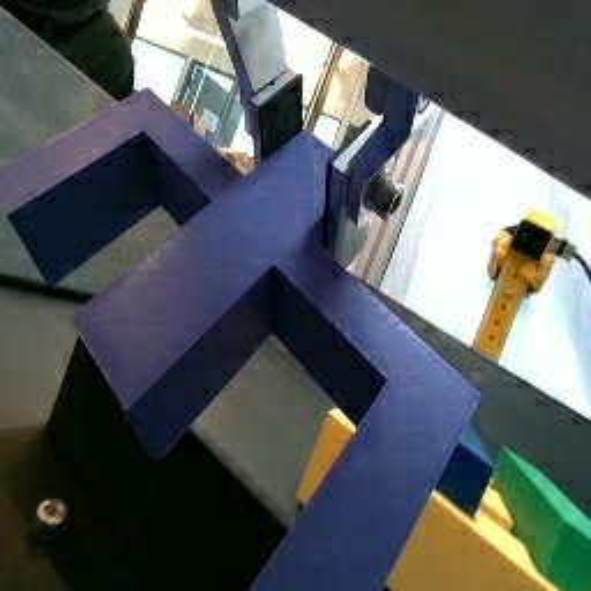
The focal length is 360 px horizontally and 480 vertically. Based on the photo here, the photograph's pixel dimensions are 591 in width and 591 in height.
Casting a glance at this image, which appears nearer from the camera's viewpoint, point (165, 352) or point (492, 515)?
point (165, 352)

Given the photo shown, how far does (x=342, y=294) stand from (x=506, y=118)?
77mm

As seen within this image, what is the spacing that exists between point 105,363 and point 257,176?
0.095 metres

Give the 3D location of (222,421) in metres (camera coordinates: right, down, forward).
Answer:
(-0.053, 0.076, 0.290)

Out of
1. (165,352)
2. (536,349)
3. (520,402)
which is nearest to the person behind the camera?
(165,352)

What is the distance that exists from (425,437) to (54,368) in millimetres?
215

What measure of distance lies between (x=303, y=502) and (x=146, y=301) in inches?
6.12

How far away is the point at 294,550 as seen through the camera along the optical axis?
10.9 cm

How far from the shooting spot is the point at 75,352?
16.3 centimetres

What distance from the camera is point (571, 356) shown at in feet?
1.835

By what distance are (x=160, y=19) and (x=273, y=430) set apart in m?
2.457

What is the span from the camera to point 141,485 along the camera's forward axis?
14.0 cm

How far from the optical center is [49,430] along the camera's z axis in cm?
16.3

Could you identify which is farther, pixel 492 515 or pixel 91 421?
pixel 492 515

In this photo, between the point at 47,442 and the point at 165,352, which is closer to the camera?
the point at 165,352

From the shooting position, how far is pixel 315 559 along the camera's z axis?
0.354 ft

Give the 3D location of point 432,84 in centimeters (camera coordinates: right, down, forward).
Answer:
(3.9, -4.3, 9.8)

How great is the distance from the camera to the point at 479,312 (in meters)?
0.609

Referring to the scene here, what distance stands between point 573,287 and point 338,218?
58.6 centimetres

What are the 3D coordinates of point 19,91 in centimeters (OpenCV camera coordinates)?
(-24.1, -13.7, 31.9)

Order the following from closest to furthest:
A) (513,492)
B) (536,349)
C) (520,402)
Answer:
1. (513,492)
2. (520,402)
3. (536,349)

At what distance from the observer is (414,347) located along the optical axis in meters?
0.141

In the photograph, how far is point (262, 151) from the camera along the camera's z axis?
189mm
